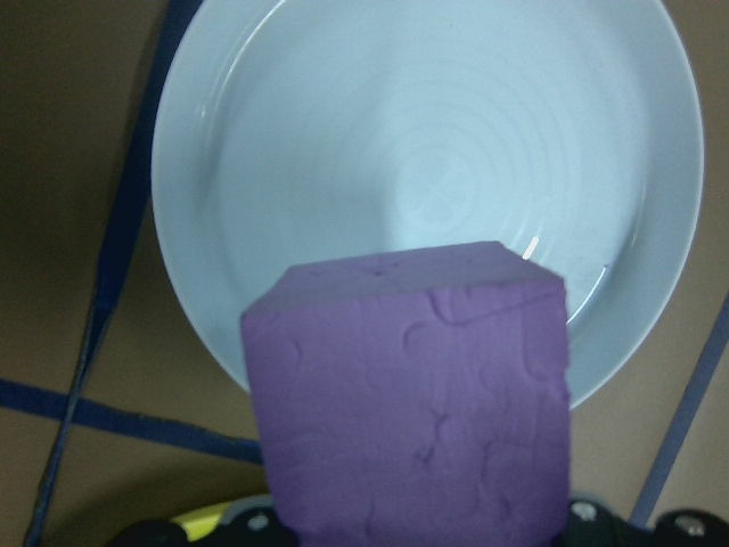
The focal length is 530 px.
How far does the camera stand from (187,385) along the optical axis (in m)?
0.203

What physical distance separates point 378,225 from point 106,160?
0.320 feet

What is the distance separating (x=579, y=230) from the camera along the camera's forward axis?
0.209 m

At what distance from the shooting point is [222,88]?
177 millimetres

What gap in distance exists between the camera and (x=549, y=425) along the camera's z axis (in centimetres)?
10.2

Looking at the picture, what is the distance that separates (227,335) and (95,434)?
67 millimetres

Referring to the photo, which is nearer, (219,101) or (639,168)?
(219,101)

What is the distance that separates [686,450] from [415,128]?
20.2 centimetres

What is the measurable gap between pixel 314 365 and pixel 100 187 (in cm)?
12.6

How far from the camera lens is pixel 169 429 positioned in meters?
0.205

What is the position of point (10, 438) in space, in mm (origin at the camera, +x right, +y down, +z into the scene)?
(-134, 62, 195)

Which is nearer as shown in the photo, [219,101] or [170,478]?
[219,101]

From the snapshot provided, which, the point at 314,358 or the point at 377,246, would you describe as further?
the point at 377,246

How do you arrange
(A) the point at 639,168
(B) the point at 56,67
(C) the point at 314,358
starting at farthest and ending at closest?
(A) the point at 639,168, (B) the point at 56,67, (C) the point at 314,358

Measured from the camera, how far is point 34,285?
0.610ft

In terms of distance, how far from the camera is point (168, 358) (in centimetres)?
20.0

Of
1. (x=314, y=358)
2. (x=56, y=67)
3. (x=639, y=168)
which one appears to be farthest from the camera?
(x=639, y=168)

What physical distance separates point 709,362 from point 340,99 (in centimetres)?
20.5

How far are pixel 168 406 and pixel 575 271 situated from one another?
0.556 feet

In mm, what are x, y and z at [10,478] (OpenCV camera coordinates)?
(-136, 78, 198)

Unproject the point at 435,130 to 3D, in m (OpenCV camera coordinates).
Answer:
(0.024, -0.052, 0.194)

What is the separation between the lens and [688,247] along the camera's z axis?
21.5 centimetres

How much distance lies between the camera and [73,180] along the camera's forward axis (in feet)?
0.594
